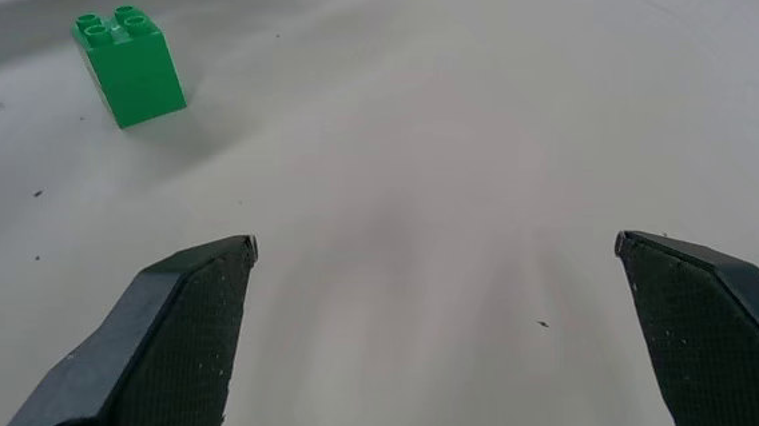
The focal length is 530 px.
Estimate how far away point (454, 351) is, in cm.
16.5
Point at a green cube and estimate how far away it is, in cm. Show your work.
Position in the image: (126, 55)
Edge pixels: (112, 18), (147, 119)
Apparent span = sqrt((147 - 112)^2 + (119 - 18)^2) = 107 px
Physical span ≈ 4.8 cm
Distance from the camera = focal length * physical span / apparent span = 530 * 4.8 / 107 = 23.8 cm
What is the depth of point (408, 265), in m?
0.192
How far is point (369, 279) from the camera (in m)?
0.187
